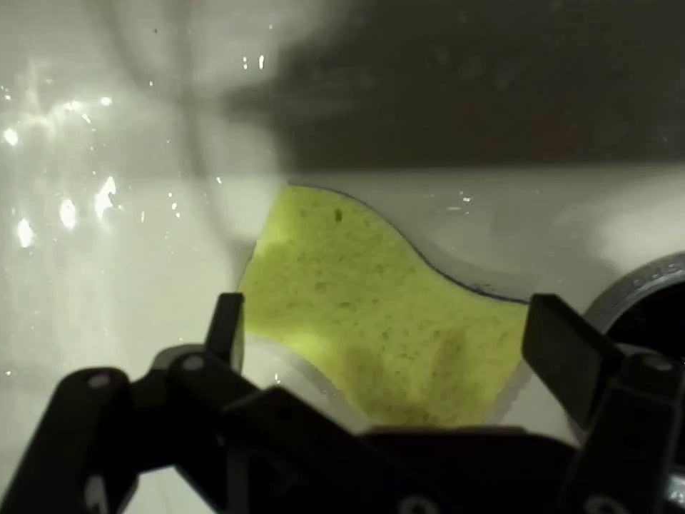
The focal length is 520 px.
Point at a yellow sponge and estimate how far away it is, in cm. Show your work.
Location: (412, 341)
Edge pixels: (257, 243), (497, 394)
Apparent size = sqrt((497 - 257)^2 + (394 - 243)^2) = 284 px
Actual size: about 12.1 cm
Depth = focal length * actual size / apparent size = 520 * 12.1 / 284 = 22.2 cm
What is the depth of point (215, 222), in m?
0.245
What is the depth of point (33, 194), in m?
0.268
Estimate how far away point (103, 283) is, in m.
0.268
